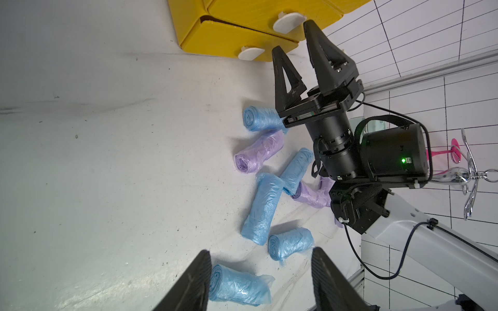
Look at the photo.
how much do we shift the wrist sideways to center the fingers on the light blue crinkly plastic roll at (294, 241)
7.5 cm to the right

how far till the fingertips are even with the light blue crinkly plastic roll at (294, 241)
17.4 cm

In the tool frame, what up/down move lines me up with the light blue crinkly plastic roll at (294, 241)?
20.9 cm down

